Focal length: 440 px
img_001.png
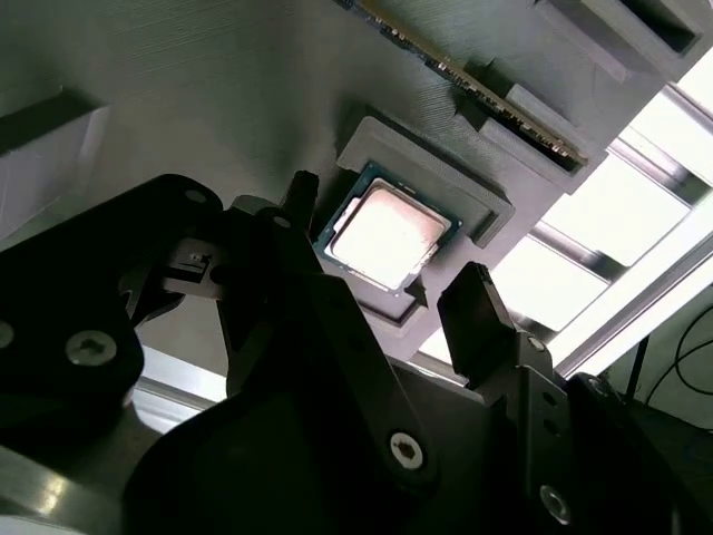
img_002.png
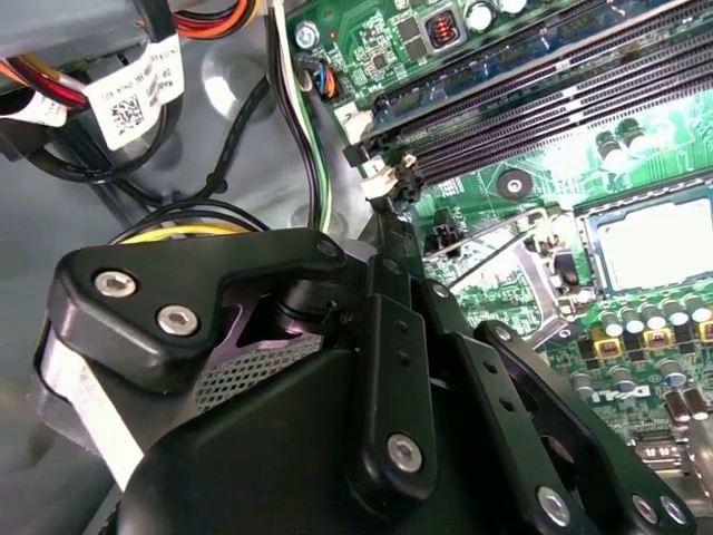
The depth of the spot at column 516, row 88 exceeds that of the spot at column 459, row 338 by 28 mm.
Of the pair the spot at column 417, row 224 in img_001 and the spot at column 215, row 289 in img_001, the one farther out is the spot at column 417, row 224 in img_001.
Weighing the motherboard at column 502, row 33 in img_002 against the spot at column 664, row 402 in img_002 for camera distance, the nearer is the motherboard at column 502, row 33 in img_002.
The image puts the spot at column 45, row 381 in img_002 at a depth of 79 mm.
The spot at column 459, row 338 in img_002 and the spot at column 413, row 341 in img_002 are 17 mm apart.
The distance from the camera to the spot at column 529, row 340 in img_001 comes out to 120 mm.
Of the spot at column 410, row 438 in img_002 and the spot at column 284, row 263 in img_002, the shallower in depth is the spot at column 410, row 438 in img_002.
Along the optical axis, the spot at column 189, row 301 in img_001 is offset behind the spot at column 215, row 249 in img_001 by 75 mm.
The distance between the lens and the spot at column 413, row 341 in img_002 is 91 mm.
